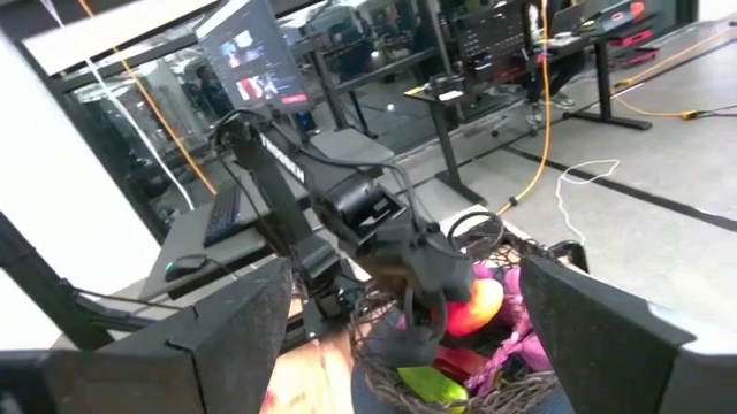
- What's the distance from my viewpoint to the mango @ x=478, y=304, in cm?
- roughly 45.7 centimetres
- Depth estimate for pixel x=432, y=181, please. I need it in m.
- roughly 3.137 metres
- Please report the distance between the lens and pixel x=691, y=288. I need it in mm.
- roughly 1476 millimetres
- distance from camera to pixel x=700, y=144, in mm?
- roughly 2302 millimetres
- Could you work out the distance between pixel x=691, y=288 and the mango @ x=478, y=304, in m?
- roughly 1.539 metres
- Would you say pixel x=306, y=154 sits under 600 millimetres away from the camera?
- yes
